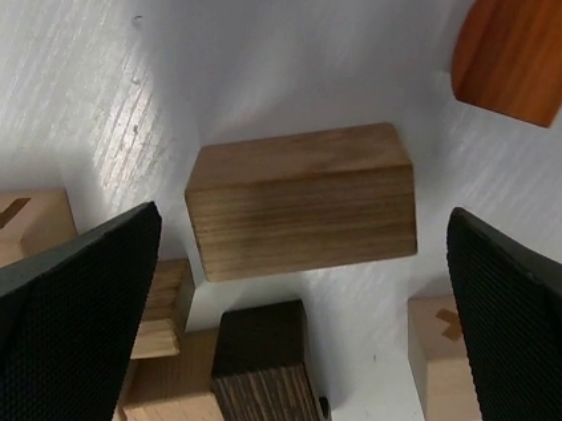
Suppose the fingers open to 90 millimetres. Is the tan cuboid @ x=300, y=199 too wide to slip between them?
nope
I need the image direction: is the tan cuboid @ x=300, y=199 up or down from the dark brown cuboid @ x=270, y=381 in this shot?
up
